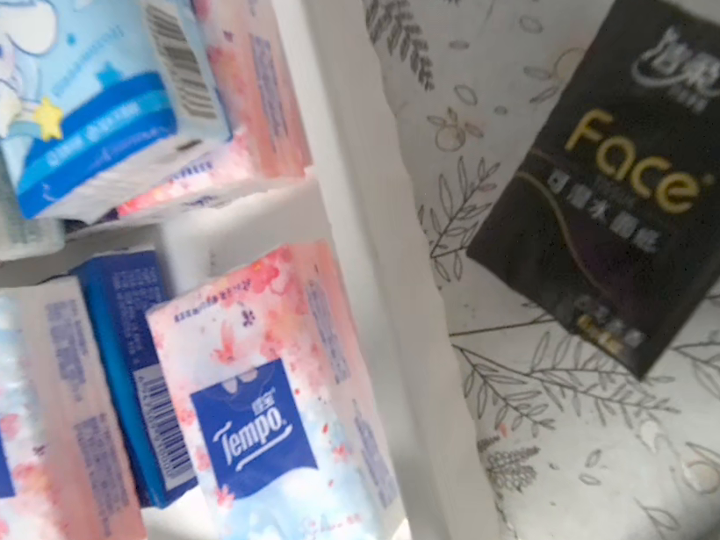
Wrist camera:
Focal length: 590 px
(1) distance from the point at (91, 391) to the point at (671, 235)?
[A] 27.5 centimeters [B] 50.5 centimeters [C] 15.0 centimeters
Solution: C
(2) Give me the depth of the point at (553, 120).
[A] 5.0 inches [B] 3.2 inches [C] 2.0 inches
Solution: A
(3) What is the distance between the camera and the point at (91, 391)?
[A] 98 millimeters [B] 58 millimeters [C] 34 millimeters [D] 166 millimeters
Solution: D
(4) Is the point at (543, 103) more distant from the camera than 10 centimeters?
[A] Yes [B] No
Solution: A
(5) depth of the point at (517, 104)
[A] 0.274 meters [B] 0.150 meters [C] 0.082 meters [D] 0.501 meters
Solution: B
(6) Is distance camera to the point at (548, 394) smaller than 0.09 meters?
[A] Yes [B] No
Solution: B
